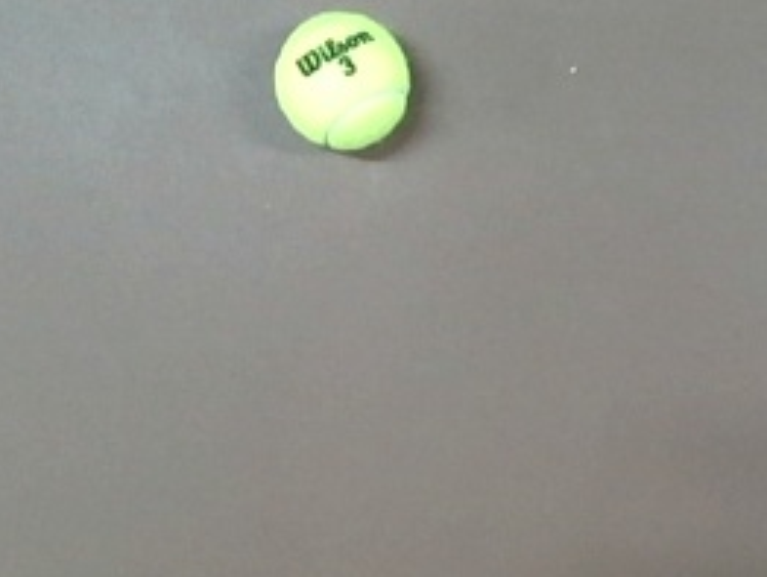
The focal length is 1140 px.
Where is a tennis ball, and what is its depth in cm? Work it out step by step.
Pixel: (341, 74)
Opposite edges: (342, 13), (342, 150)
Size in the image = 150 - 13 = 137 px
Actual size ≈ 6.7 cm
Depth = focal length · actual size / size in the image = 1140 · 6.7 / 137 = 55.8 cm
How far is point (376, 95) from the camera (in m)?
0.57
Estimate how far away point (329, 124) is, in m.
0.57
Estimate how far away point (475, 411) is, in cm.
64.9
